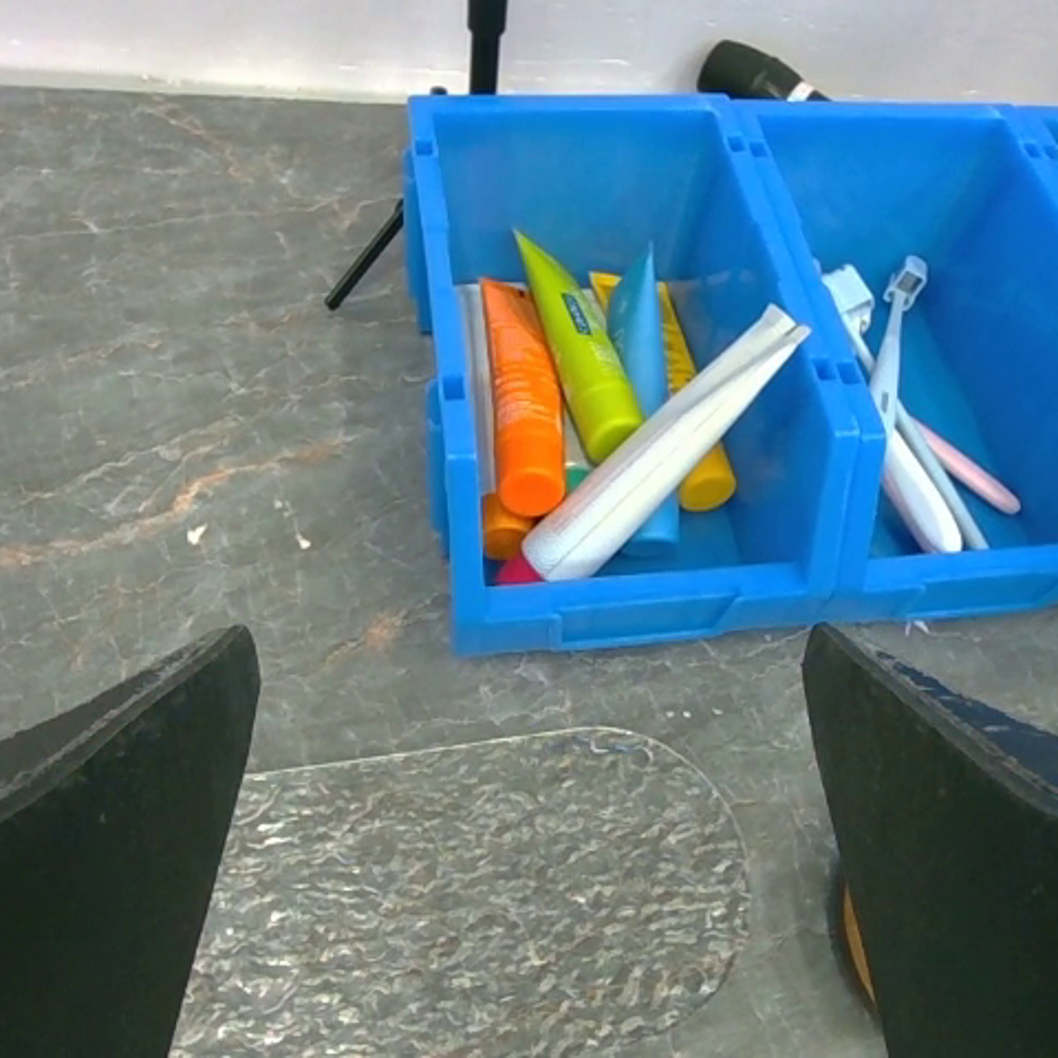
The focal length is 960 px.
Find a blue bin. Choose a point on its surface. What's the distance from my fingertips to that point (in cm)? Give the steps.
Where the fingertips would meet: pixel (529, 651), depth ≈ 14.9 cm
Blue bin: pixel (1054, 380), depth ≈ 44.7 cm
Ahead = object depth − fingertip depth = 44.7 − 14.9 = 29.8 cm
Right of the fingertips ≈ 24.4 cm
Down from the fingertips ≈ -9.0 cm
Total distance = √(ahead² + right² + down²) = √(29.8² + 24.4² + (-9.0)²) = 39.6 cm
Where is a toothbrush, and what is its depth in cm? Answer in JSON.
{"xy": [907, 285], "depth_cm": 53.0}
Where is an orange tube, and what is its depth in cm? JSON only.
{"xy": [530, 430], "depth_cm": 40.1}
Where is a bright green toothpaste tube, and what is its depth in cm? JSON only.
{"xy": [594, 384], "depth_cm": 41.4}
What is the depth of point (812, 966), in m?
0.357
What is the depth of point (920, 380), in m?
0.519
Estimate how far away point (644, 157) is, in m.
0.456
